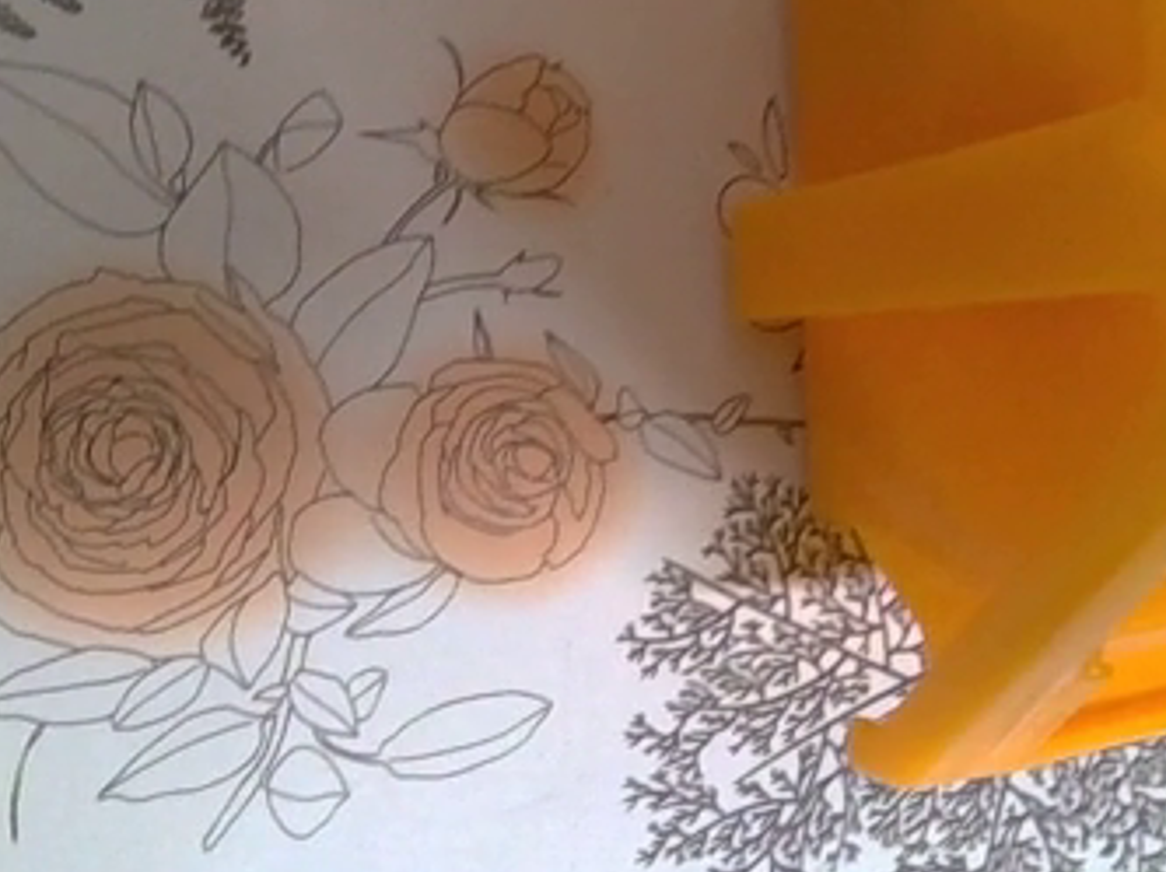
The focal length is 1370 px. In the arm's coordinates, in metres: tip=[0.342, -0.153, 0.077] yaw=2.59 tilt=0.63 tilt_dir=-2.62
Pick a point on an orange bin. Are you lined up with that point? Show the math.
Orange bin: pixel (1038, 246)
Spot straight below the gripper: (343, 676)
Gap right in the picture ~ 0.045 m
Gap up in the picture ~ 0.041 m
Picture right, in the arm's axes = (cos(yaw), sin(yaw)) = (cos(2.59), sin(2.59)) = (-0.852, 0.524)
Picture up, in the arm's axes = (-sin(yaw), cos(yaw)) = (-0.524, -0.852)
Move = gap right * picture right + gap up * picture up = 0.045 * (-0.852, 0.524) + 0.041 * (-0.524, -0.852) = (-0.060, -0.011) m
Target = tip + move = (0.342, -0.153) + (-0.060, -0.011) = (0.282, -0.164) m
Distance to move = sqrt((-0.060)**2 + (-0.011)**2) = 0.061 m
Lined up (within 0.02 m)? 0.061 >= 0.02, so no
